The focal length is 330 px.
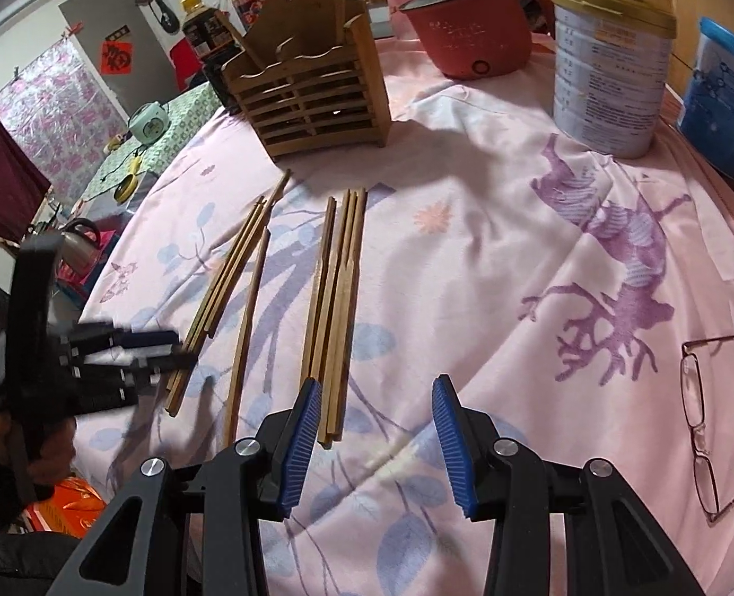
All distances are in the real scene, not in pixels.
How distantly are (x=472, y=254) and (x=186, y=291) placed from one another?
26.0 centimetres

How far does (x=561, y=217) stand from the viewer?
0.218 m

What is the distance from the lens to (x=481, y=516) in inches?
2.43

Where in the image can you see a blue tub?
[730, 104]

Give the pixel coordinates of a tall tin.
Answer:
[610,64]

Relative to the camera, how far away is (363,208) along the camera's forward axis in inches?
10.75

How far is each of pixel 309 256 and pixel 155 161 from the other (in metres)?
1.556

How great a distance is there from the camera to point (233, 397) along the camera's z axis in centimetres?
21.2

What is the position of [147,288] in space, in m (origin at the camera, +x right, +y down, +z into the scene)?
(-0.250, -0.011, 0.310)

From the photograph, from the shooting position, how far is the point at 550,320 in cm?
18.3

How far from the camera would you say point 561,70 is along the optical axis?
221 millimetres

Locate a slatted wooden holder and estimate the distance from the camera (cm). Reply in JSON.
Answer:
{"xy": [313, 107], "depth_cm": 28.5}

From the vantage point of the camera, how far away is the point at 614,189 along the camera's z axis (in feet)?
0.709

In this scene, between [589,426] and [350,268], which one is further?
[350,268]

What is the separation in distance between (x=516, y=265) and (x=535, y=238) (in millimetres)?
30

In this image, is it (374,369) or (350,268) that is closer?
(374,369)

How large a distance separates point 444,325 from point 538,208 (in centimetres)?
12.7

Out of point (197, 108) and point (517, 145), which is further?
point (197, 108)

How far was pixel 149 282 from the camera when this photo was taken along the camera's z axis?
0.314m

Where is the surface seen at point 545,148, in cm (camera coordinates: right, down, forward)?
(17.2, -14.6, 25.9)

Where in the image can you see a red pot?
(470, 27)
